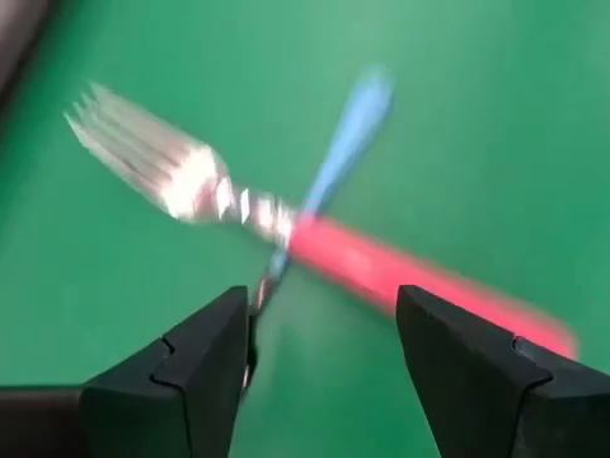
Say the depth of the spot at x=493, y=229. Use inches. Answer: 6.2 in.
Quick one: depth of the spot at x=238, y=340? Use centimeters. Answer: 8.8 cm.
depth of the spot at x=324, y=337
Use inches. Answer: 5.9 in.
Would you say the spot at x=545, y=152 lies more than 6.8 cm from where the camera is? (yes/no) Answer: Yes.
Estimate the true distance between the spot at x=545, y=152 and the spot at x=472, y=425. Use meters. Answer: 0.133 m.
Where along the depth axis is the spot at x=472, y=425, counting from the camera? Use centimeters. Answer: 7.3 cm.
